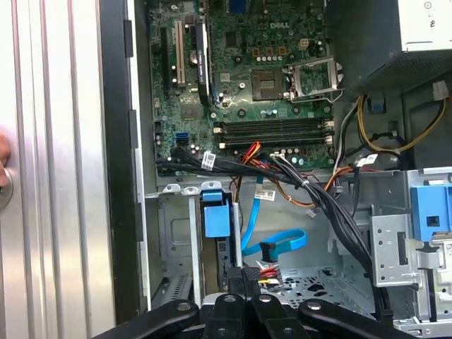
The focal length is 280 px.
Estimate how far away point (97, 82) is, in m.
0.40
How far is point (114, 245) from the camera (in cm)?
22.0
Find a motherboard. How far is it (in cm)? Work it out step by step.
Pixel: (245, 73)
Edge pixels: (152, 85), (336, 85)
Apparent span = 336 − 152 = 184 px
Physical span ≈ 24.4 cm
Depth = focal length × physical span / apparent span = 280 × 24.4 / 184 = 37.1 cm
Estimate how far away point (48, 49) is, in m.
0.40
